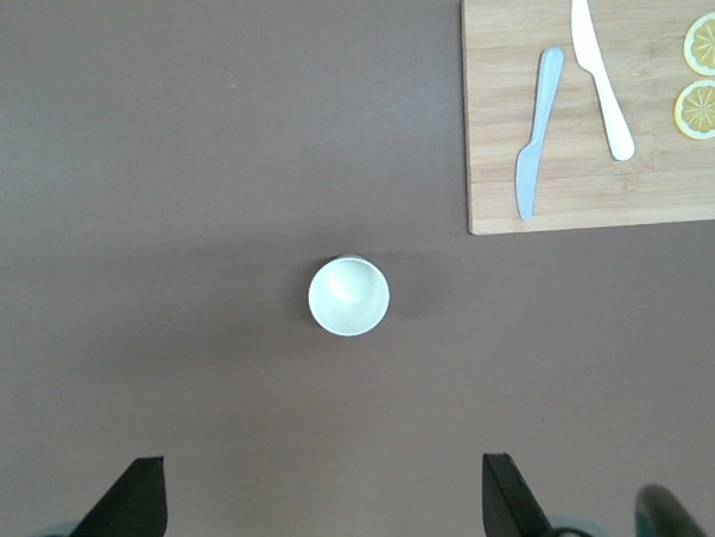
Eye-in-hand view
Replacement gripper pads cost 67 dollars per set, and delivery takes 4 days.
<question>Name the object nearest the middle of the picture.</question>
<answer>a small white cup or bowl</answer>
<question>whats closer to the camera pixel (143,500) or pixel (116,134)
Format: JSON</question>
<answer>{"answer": "pixel (143,500)"}</answer>
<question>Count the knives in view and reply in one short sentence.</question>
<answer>There are two knives.</answer>
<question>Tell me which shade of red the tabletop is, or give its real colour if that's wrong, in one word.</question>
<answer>Grey</answer>
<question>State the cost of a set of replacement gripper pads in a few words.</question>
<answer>67 dollars per set</answer>
<question>How far does the wooden cutting board at (647,189) lie from the point of view of this shot in m? Format: JSON</question>
<answer>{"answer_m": 0.565}</answer>
